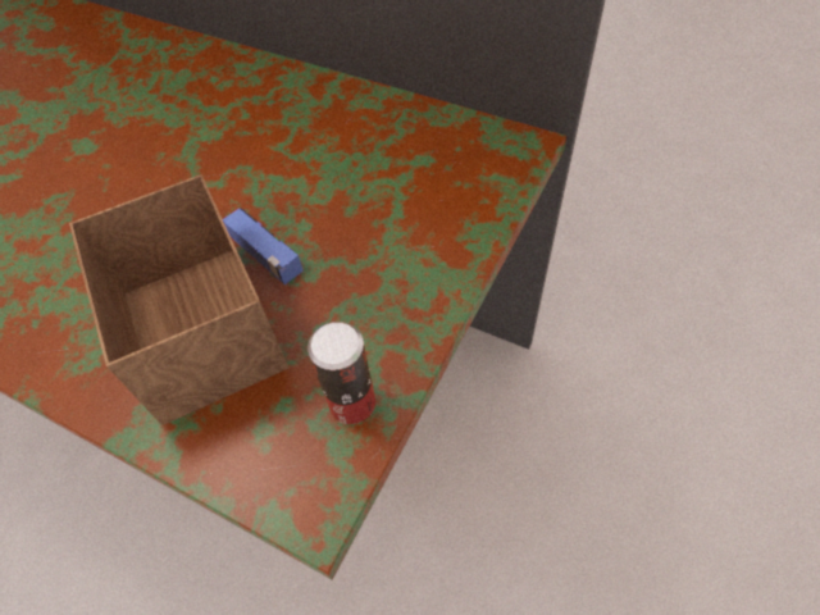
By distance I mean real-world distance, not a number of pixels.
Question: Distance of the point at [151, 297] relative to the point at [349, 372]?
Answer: 0.35 metres.

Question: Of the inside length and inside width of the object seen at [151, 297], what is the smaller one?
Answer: 0.15 metres.

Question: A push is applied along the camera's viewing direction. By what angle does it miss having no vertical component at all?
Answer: 56 degrees.

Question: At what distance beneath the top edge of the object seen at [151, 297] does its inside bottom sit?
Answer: 0.14 metres.

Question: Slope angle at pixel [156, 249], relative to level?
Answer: 90 degrees.

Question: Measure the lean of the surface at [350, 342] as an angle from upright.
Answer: 89 degrees.

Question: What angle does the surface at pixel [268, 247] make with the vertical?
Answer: 89 degrees.

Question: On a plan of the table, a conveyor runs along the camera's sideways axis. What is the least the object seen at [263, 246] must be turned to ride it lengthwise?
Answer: 45 degrees.

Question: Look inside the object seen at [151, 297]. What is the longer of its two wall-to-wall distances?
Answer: 0.20 metres.

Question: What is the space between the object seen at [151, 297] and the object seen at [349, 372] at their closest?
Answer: 0.07 metres.

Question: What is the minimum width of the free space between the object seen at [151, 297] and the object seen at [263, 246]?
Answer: 0.01 metres.

